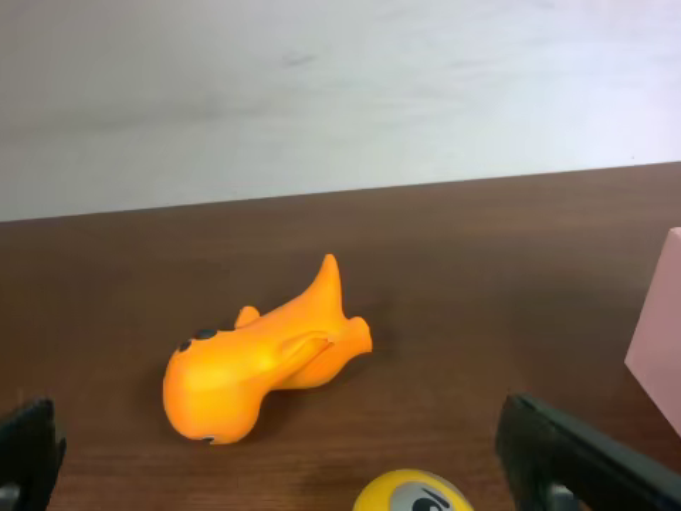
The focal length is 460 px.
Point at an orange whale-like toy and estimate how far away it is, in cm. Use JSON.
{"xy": [287, 348], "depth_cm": 28.2}
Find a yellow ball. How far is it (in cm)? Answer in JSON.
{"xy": [406, 490], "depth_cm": 19.4}
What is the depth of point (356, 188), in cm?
62.0
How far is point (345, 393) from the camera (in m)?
0.318
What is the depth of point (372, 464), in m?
0.269
